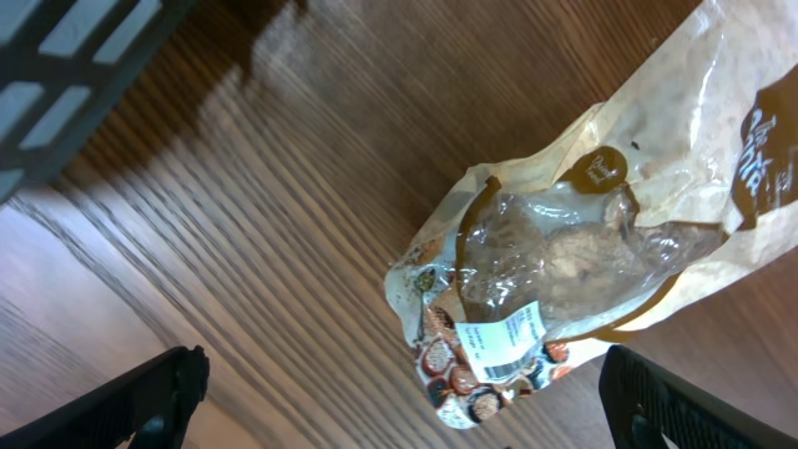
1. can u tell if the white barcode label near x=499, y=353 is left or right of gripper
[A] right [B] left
A
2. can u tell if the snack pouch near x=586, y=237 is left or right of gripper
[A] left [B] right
B
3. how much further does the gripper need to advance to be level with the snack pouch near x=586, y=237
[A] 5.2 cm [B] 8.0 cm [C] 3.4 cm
B
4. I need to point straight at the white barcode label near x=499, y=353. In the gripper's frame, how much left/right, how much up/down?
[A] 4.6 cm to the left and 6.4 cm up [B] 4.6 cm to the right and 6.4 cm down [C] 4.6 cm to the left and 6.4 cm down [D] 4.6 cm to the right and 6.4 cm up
B
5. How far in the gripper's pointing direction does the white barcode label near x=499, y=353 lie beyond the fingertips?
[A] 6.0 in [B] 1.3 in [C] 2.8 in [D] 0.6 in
C
